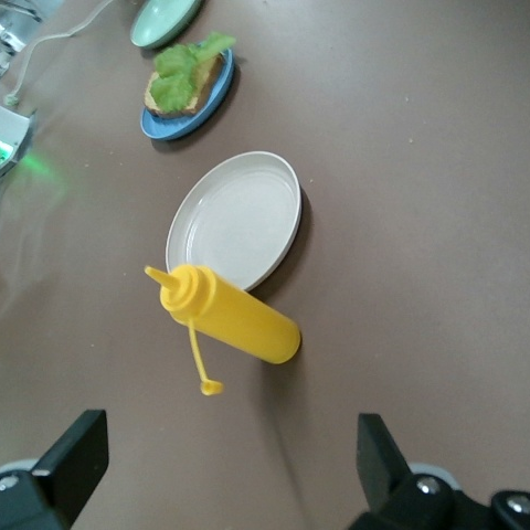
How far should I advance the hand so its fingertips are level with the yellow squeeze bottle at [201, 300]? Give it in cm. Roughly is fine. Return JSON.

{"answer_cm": 16}

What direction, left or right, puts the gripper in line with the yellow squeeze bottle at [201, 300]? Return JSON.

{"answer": "left"}

